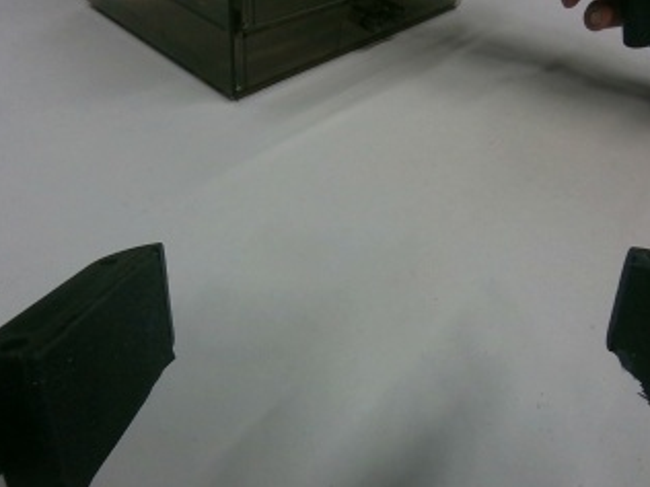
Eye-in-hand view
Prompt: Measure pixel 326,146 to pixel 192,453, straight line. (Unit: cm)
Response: approx. 14.3 cm

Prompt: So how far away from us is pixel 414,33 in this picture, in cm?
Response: approx. 31.2 cm

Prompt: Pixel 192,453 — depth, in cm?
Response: approx. 12.0 cm

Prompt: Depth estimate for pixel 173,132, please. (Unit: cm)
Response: approx. 20.7 cm

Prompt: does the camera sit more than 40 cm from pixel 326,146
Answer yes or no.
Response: no

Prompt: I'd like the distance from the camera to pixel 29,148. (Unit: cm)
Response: approx. 18.8 cm

